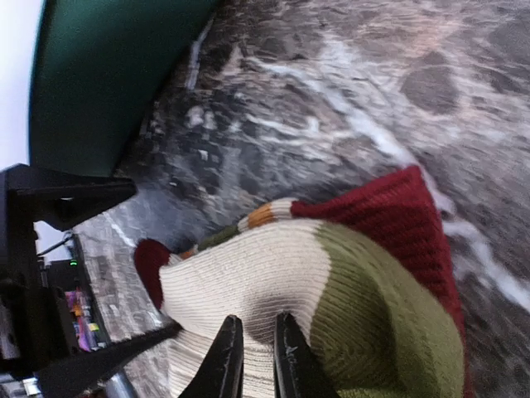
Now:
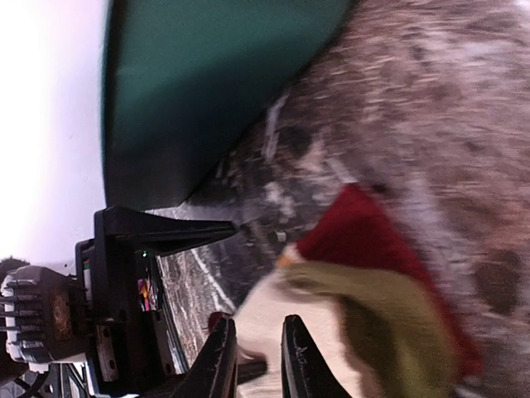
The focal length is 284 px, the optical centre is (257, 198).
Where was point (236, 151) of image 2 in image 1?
[159, 100]
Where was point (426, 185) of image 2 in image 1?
[337, 35]
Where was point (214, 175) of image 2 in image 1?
[138, 134]
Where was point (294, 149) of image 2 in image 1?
[215, 67]
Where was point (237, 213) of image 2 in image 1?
[160, 157]
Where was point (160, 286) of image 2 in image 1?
[90, 293]
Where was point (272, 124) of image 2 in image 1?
[195, 56]
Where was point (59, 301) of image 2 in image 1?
out of view
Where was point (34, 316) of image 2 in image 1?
out of view
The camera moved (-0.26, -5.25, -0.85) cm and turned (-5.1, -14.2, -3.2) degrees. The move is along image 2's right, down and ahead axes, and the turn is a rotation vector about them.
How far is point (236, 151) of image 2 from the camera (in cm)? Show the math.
In image 1: (159, 100)
Lens distortion: too large to triangulate
Depth by eye ~ 18.3 cm
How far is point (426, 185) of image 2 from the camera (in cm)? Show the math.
In image 1: (337, 35)
Lens distortion: too large to triangulate
Depth by eye ~ 7.2 cm
